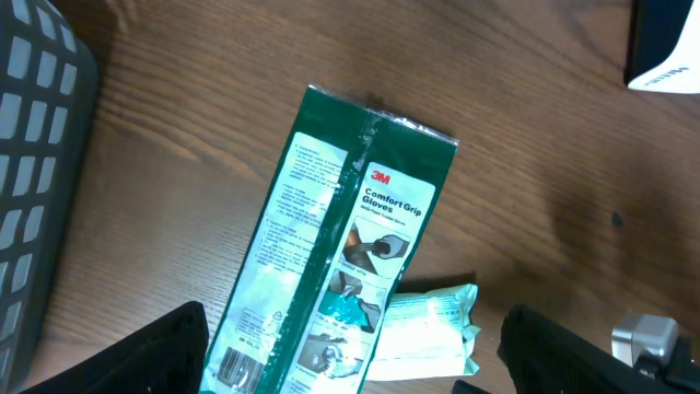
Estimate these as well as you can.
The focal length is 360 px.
- farther object (the point at column 648, row 369 | the point at column 424, row 182): The point at column 424, row 182
- the point at column 65, row 222 camera depth: 30.3 centimeters
- spatial distance the point at column 200, row 118 to the point at column 65, row 222: 14.7 centimeters
- the point at column 232, row 187 distance from viewpoint: 31.3 centimeters
- camera range to the point at column 407, row 31: 31.8 centimeters
- the point at column 630, row 294 camera distance: 34.5 centimeters
- 3D dist the point at column 407, row 31 to the point at column 630, row 294: 33.3 centimeters
